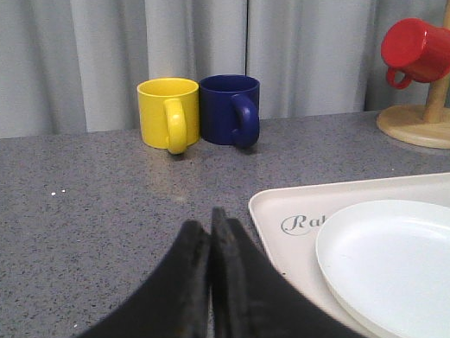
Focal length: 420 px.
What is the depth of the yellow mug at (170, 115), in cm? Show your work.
Physical span ≈ 8.2 cm
Edges: (140, 116), (197, 115)
Span in the image = sqrt((197 - 140)^2 + (116 - 115)^2) = 57 px
Depth = focal length * physical span / span in the image = 420 * 8.2 / 57 = 60.4 cm
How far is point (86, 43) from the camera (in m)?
0.614
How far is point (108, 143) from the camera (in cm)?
63.1
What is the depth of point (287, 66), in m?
0.675
